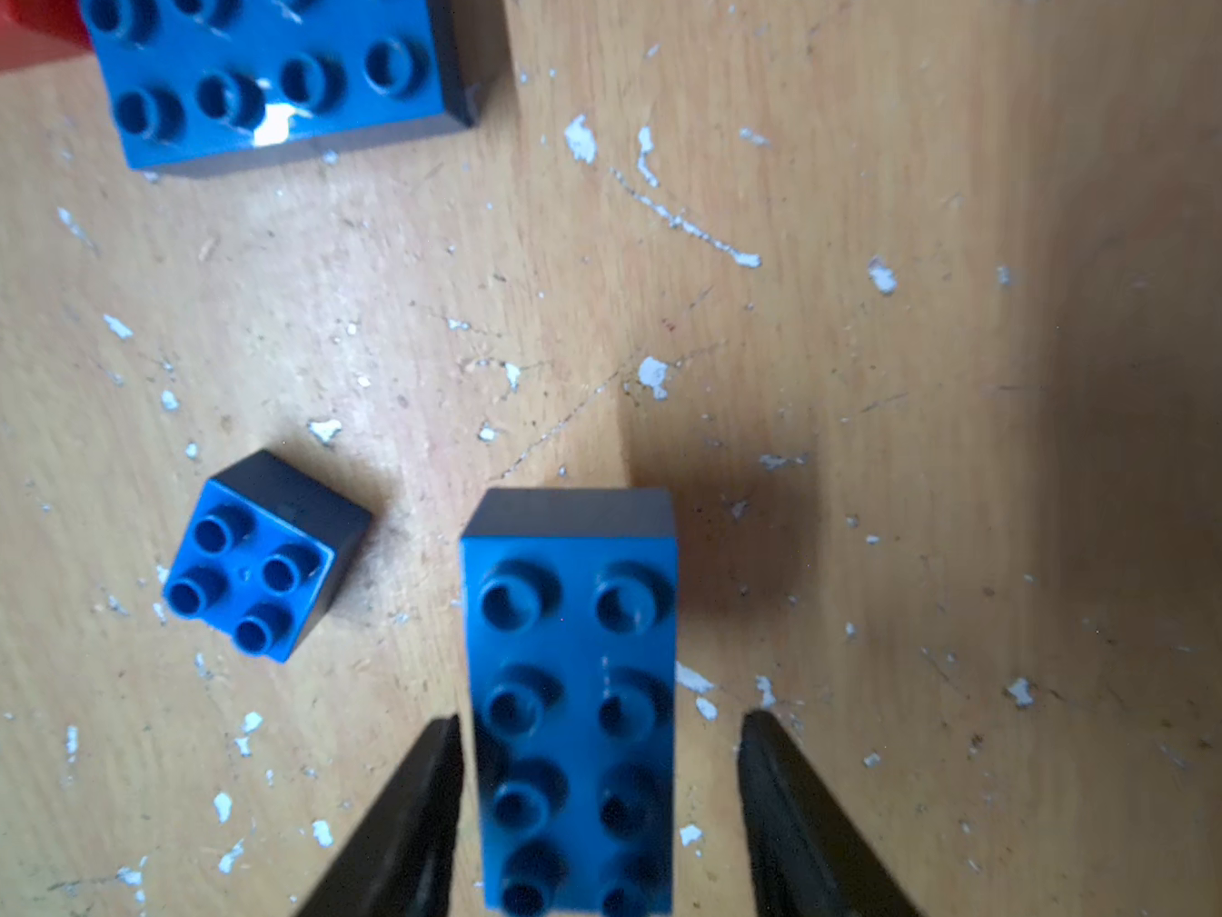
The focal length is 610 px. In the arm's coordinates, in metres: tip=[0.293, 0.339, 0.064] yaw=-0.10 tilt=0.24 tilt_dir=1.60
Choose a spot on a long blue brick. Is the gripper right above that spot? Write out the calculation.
Long blue brick: pixel (568, 617)
Going straight down, the gripper lands at: (588, 750)
Offset right in the image ≈ -0.003 m
Offset up in the image ≈ 0.023 m
Image right, in the arm's axes = (cos(yaw), sin(yaw)) = (cos(-0.10), sin(-0.10)) = (0.995, -0.100)
Image up, in the arm's axes = (-sin(yaw), cos(yaw)) = (0.100, 0.995)
Move = offset right × image right + offset up × image up = -0.003 × (0.995, -0.100) + 0.023 × (0.100, 0.995) = (-0.001, 0.023) m
New position = tip + move = (0.293, 0.339) + (-0.001, 0.023) = (0.292, 0.362) m
Distance to move = √((-0.001)² + 0.023²) = 0.023 m
Lined up (within 0.02 m)? 0.023 ≥ 0.02, so no
